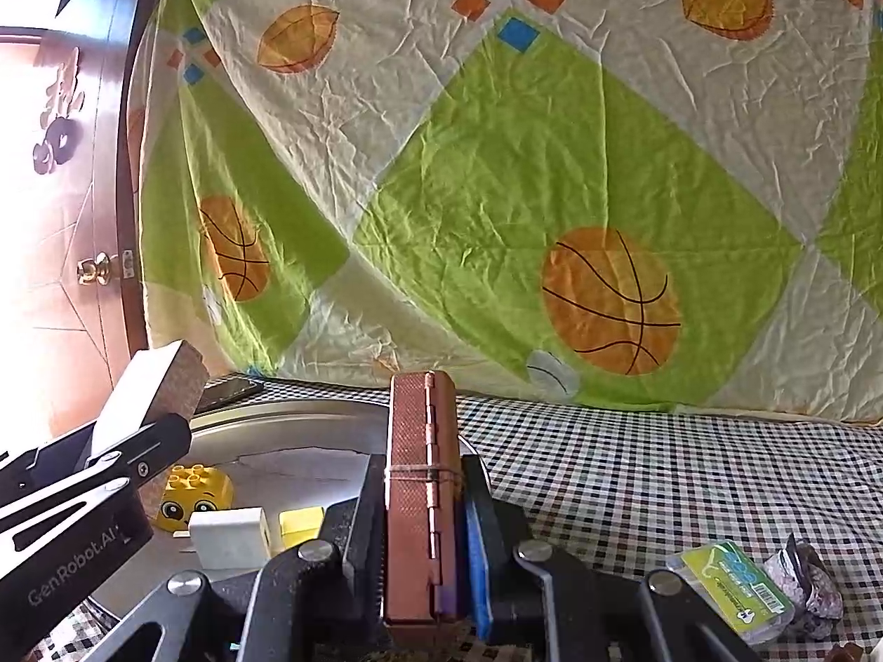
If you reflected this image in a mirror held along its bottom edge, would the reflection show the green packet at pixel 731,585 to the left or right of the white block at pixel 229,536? Right
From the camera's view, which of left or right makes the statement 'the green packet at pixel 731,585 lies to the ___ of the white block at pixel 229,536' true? Right
